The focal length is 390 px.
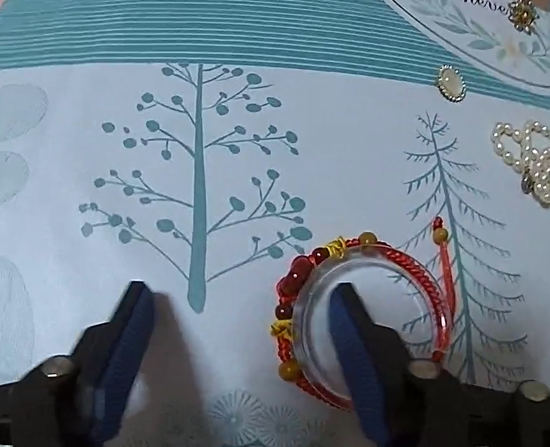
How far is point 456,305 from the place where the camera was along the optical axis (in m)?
0.137

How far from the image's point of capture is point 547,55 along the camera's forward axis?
0.209m

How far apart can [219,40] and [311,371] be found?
0.148m

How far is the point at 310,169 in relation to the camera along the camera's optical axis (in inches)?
5.92

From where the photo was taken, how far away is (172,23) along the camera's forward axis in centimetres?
17.2

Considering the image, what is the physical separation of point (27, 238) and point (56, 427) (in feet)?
0.305

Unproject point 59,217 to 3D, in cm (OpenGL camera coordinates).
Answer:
(-8.0, 0.1, -13.1)

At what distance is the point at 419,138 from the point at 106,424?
0.158m

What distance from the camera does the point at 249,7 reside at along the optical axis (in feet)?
0.599

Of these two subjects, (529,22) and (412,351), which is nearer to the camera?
(412,351)

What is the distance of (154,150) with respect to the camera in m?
0.146

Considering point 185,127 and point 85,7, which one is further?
point 85,7

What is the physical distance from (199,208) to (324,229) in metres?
0.046

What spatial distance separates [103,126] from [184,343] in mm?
92

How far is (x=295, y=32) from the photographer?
0.179m

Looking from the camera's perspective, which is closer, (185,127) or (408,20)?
(185,127)

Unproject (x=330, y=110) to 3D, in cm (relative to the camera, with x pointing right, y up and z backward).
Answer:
(2.5, 4.8, -16.2)

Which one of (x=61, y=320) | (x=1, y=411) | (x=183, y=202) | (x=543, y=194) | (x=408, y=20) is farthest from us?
(x=408, y=20)

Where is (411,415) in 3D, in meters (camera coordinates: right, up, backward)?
(0.029, -0.040, -0.071)

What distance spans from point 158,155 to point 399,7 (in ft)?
0.545

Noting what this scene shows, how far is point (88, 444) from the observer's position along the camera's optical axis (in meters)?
0.063

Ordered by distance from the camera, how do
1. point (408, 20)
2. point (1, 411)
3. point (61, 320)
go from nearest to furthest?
1. point (1, 411)
2. point (61, 320)
3. point (408, 20)

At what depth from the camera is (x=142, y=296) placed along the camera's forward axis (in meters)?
0.110
